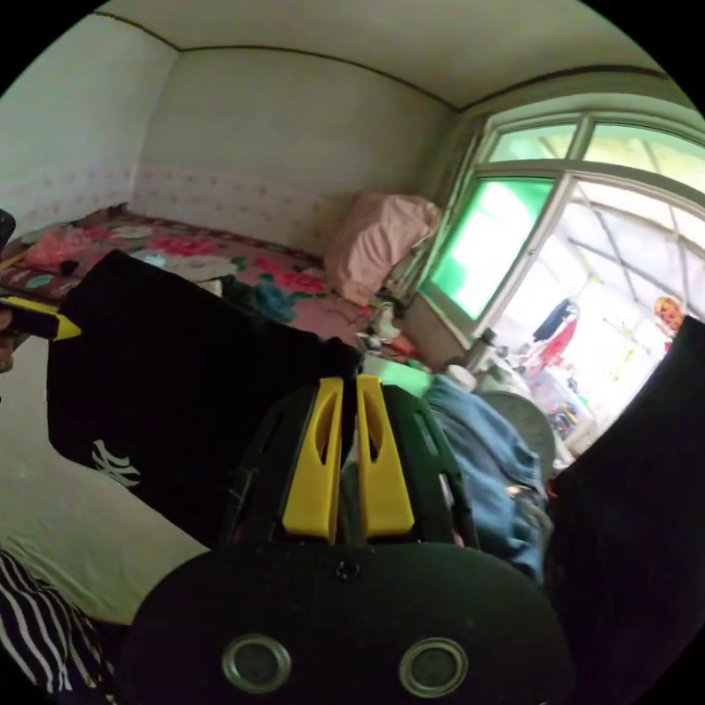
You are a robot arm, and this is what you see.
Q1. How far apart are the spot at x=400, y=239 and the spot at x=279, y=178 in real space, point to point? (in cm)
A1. Best guess: 161.3 cm.

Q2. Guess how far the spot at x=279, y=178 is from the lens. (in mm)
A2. 2335 mm, roughly.

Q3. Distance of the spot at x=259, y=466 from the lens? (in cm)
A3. 7.0 cm or so.

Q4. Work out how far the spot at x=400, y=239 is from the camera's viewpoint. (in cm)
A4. 188.1 cm.

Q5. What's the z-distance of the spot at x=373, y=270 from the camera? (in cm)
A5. Depth: 197.7 cm.

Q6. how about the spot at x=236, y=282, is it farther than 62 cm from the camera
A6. yep

